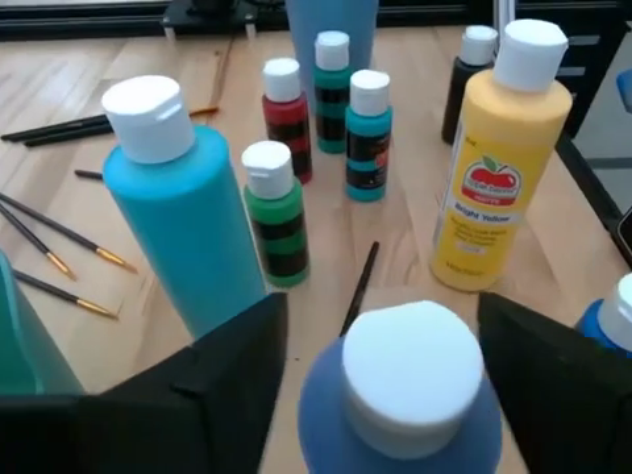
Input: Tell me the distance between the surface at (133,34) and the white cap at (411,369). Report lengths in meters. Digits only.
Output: 0.652
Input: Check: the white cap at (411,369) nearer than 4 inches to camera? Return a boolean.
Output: True
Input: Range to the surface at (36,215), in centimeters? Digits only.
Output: 35.6
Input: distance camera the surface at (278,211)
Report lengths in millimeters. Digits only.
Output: 245
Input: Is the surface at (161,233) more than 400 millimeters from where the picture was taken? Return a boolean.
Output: False
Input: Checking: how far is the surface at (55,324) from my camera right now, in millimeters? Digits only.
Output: 287
